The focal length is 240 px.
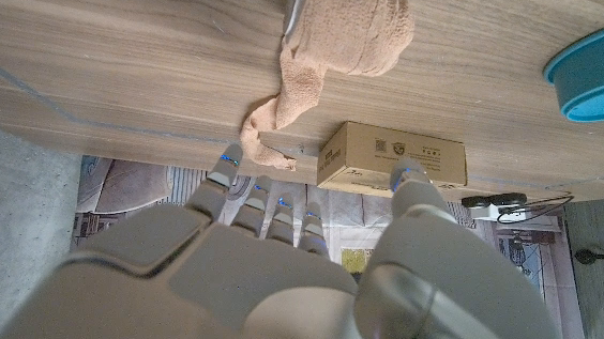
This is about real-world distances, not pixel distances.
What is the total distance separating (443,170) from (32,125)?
0.780 m

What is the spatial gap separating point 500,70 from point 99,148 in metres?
0.780

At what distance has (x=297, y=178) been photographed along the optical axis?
2.290ft

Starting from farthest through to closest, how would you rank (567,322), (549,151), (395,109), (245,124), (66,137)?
(567,322) > (66,137) > (549,151) > (245,124) > (395,109)

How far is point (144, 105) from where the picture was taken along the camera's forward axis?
1.192 ft

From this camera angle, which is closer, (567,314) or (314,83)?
(314,83)

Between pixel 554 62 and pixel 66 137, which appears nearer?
pixel 554 62

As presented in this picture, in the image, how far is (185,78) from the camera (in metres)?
0.293

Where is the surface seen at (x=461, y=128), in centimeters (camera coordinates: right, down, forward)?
(23.2, -5.4, 35.9)

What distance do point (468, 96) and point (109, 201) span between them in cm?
82.4

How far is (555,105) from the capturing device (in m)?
0.294

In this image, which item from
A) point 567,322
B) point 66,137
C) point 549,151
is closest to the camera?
point 549,151

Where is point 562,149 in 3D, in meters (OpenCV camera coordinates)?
(0.421, -0.029, 0.399)

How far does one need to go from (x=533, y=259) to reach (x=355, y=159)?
95.1cm

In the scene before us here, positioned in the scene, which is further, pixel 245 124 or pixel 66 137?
pixel 66 137

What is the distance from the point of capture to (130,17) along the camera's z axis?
0.708ft

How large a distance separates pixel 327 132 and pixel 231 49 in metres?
0.201

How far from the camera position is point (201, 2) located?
0.199m

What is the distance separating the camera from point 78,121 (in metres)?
0.436

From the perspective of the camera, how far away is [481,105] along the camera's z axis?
0.303 metres

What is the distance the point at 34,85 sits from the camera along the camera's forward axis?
1.083 ft

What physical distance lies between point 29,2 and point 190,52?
0.129 metres

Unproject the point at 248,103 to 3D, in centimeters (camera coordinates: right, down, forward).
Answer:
(-7.5, -8.5, 33.6)
